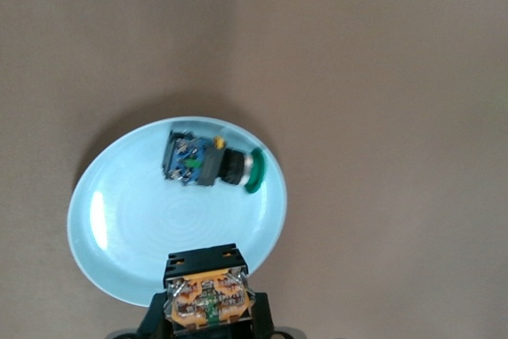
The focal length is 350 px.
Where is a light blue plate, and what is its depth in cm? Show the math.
Position in the image: (133, 217)
Edges: (69, 240), (280, 172)
Size in pixels = sqrt((280 - 69)^2 + (240 - 172)^2) = 222 px
Actual size ≈ 18.1 cm
Depth = focal length * actual size / size in pixels = 350 * 18.1 / 222 = 28.5 cm
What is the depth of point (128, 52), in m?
0.243
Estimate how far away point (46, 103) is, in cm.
24.0
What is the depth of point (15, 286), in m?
0.290
